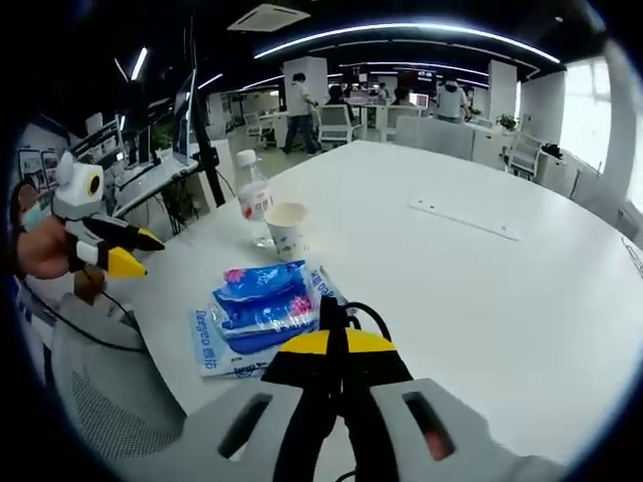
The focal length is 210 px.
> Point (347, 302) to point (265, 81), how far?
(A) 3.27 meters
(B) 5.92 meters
B
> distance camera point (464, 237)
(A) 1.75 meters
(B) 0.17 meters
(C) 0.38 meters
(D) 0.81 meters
C
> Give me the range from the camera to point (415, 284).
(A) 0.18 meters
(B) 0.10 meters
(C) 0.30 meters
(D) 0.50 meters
C
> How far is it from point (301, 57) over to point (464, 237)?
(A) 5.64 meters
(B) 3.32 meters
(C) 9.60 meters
A
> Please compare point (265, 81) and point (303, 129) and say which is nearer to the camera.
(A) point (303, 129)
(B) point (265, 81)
A
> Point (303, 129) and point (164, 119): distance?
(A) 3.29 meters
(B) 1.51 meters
A
